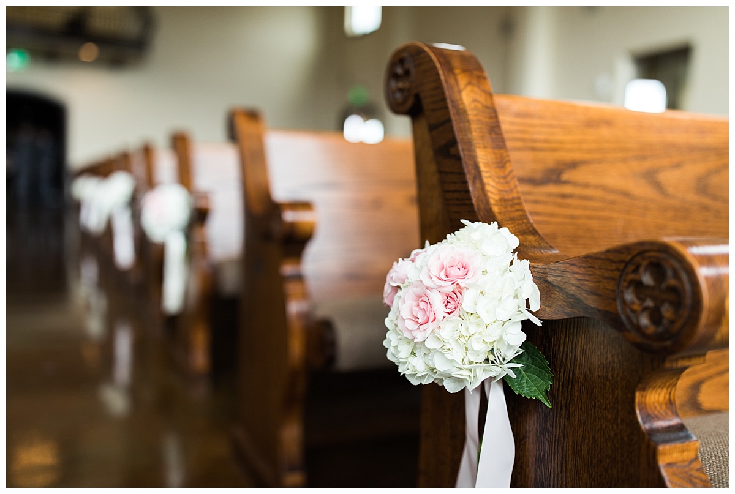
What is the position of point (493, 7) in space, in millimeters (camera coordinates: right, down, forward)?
(1452, -2756, 7180)

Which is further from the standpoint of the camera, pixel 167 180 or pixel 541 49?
pixel 541 49

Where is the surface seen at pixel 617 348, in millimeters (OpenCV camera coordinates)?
(255, 104, 640)

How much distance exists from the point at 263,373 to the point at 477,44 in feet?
21.8

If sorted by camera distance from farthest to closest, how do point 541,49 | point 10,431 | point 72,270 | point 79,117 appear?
point 79,117 → point 541,49 → point 72,270 → point 10,431

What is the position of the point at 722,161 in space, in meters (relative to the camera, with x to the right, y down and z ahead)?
(0.67, -0.16, 1.18)

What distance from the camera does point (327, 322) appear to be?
1.49 m

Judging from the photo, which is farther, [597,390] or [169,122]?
[169,122]

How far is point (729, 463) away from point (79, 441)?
184 cm

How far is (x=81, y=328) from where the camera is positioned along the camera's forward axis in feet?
11.0

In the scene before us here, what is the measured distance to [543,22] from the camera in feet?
21.2

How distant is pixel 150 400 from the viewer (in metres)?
2.34

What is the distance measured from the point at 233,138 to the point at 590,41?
204 inches

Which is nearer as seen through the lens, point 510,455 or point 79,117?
point 510,455

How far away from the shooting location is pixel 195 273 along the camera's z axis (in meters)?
2.49

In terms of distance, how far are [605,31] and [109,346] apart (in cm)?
519

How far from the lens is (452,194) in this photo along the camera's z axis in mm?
847

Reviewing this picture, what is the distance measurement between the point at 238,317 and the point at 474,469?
2192mm

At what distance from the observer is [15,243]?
709cm

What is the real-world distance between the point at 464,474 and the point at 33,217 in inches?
466

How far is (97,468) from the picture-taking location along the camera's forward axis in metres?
1.76

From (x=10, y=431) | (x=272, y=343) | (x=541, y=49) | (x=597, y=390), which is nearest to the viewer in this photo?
(x=597, y=390)

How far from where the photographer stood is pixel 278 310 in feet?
5.31
